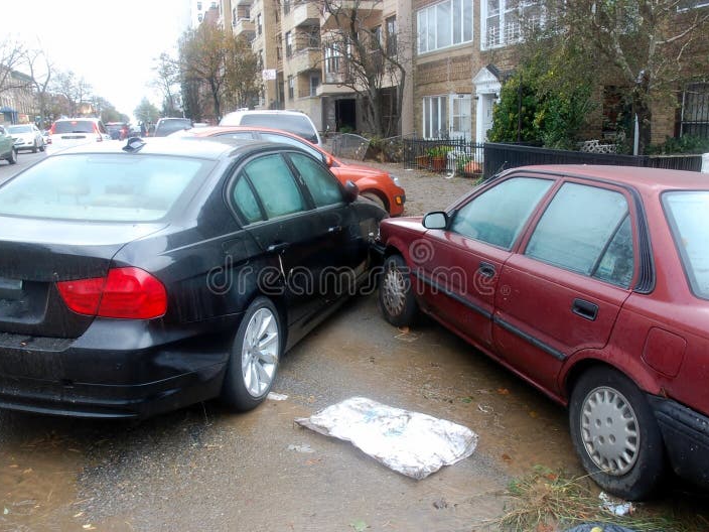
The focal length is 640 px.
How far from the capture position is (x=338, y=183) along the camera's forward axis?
5.69 meters

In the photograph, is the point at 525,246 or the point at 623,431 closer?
the point at 623,431

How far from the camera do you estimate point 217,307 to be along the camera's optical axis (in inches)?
140

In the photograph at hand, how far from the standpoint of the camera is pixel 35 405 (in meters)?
3.21

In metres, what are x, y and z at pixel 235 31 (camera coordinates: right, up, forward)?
(-11.24, 22.06, 60.70)

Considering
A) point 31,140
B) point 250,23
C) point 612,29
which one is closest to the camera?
point 612,29

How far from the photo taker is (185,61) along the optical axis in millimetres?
52837

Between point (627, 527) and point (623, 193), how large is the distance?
1623 mm

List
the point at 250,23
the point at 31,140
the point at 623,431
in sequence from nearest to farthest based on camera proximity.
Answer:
the point at 623,431 → the point at 31,140 → the point at 250,23

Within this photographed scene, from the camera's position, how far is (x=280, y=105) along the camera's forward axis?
165 feet

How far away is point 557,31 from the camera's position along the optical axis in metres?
10.9

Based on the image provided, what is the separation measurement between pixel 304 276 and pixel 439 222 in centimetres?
109

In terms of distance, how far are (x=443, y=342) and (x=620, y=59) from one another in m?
7.08

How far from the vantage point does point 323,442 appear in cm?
364

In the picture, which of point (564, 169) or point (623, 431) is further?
point (564, 169)

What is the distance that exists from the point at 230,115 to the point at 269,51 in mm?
38268

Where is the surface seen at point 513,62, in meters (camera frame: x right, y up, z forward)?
(3.93, 5.03, 15.92)

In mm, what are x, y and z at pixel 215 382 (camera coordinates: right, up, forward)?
(-773, -644, 3569)

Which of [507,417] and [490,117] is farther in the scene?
[490,117]

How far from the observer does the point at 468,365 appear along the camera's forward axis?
4803 millimetres

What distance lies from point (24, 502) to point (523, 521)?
92.1 inches

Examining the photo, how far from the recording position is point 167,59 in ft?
188

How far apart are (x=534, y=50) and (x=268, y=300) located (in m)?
9.09
